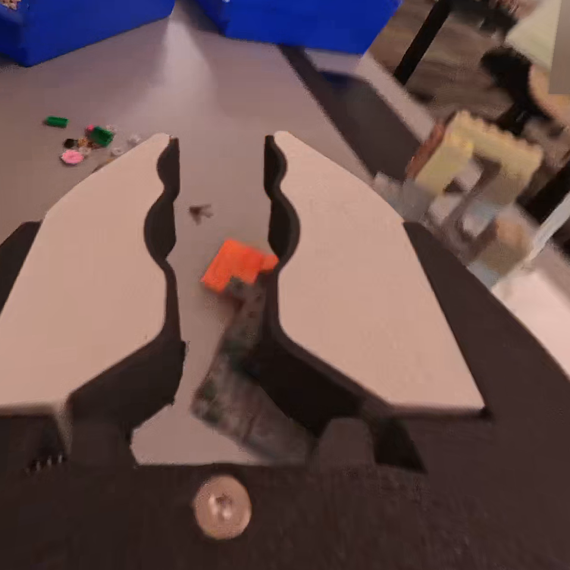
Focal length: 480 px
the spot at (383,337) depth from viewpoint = 7.8 cm
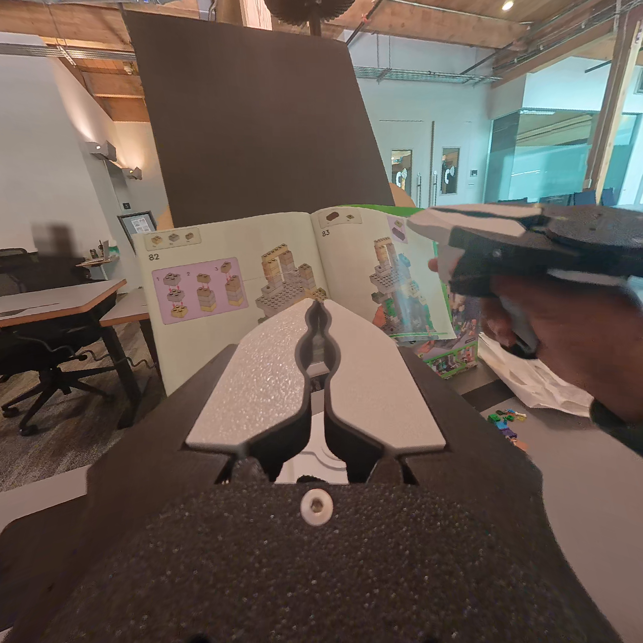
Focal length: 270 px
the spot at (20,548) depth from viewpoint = 31.9 cm
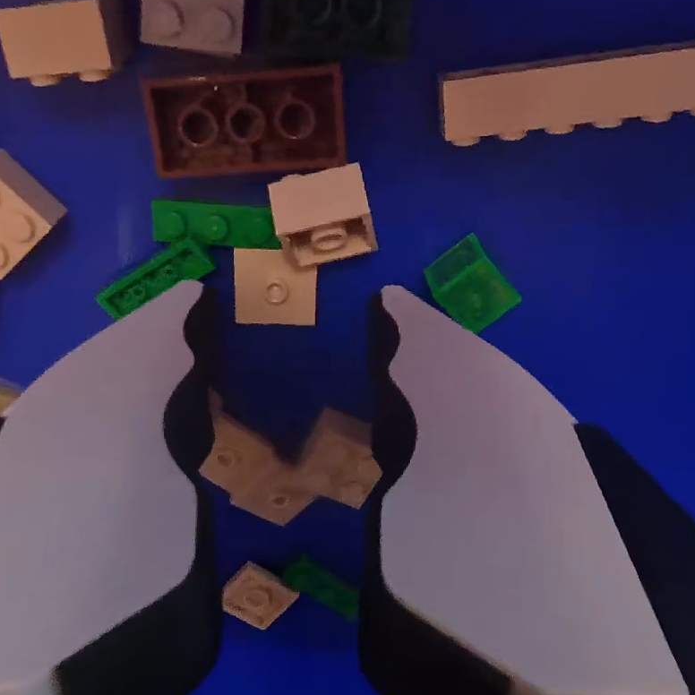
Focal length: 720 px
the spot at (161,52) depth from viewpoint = 12.1 cm
